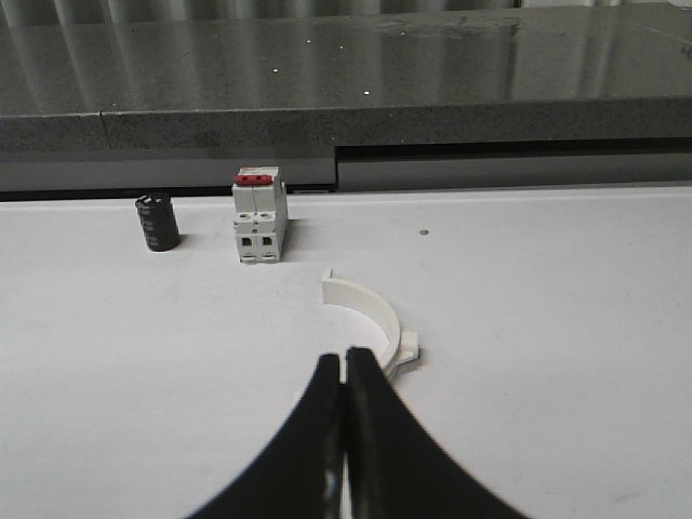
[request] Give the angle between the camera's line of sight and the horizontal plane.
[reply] About 33 deg.
